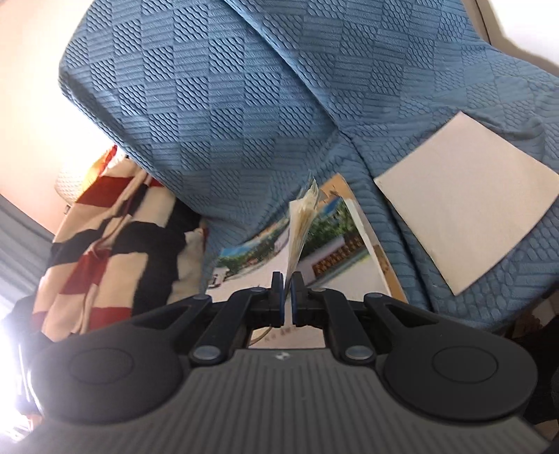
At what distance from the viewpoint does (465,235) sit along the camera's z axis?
0.207m

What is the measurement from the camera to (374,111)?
0.390 m

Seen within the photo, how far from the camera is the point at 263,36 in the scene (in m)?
0.313

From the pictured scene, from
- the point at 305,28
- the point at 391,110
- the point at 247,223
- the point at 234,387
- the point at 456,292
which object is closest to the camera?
the point at 234,387

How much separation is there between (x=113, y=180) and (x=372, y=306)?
2.161 feet

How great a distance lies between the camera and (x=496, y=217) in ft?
0.622

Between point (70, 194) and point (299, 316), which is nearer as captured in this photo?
point (299, 316)

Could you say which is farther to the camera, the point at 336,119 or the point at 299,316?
the point at 336,119

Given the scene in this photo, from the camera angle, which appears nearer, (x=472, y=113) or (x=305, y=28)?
(x=472, y=113)

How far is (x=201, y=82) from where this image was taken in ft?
1.216

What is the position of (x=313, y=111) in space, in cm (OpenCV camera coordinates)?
(5.0, -17.9, 41.2)

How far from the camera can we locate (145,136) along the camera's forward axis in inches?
16.51

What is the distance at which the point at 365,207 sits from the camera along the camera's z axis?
12.09 inches

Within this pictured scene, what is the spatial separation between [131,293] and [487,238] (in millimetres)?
472

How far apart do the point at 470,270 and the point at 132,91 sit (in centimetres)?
54.2

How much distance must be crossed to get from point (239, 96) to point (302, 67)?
4.57 inches

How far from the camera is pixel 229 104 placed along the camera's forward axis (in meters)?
0.402

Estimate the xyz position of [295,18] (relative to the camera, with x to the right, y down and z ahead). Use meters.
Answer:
(0.017, -0.290, 0.296)

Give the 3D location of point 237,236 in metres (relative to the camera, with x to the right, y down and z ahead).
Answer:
(-0.082, 0.034, 0.452)

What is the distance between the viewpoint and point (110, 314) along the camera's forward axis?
0.321m

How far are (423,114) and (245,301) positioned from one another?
371 mm

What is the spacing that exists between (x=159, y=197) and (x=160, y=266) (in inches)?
6.40

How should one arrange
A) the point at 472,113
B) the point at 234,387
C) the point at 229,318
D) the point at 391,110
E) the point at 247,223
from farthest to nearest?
the point at 247,223
the point at 391,110
the point at 472,113
the point at 229,318
the point at 234,387
